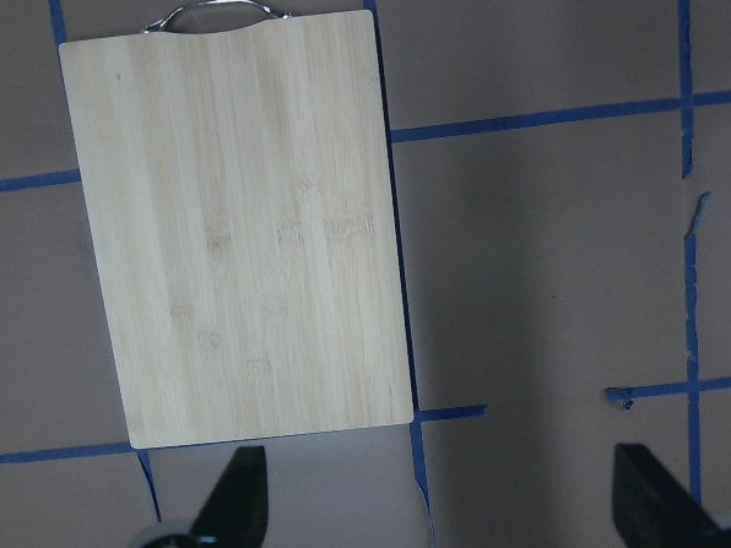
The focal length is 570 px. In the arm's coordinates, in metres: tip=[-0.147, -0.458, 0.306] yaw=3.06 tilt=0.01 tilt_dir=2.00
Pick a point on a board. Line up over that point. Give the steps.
Board: at (233, 150)
Where the gripper would land: (407, 279)
Error right in the picture ≈ -0.133 m
Error up in the picture ≈ 0.108 m
Picture right, in the arm's axes = (cos(yaw), sin(yaw)) = (cos(3.06), sin(3.06)) = (-0.997, 0.082)
Picture up, in the arm's axes = (-sin(yaw), cos(yaw)) = (-0.082, -0.997)
Move = error right * picture right + error up * picture up = -0.133 * (-0.997, 0.082) + 0.108 * (-0.082, -0.997) = (0.124, -0.119) m
Target = tip + move = (-0.147, -0.458) + (0.124, -0.119) = (-0.023, -0.577) m
Length of the move = sqrt(0.124^2 + (-0.119)^2) = 0.172 m
Lined up before the move (within 0.02 m)? 0.172 >= 0.02, so no
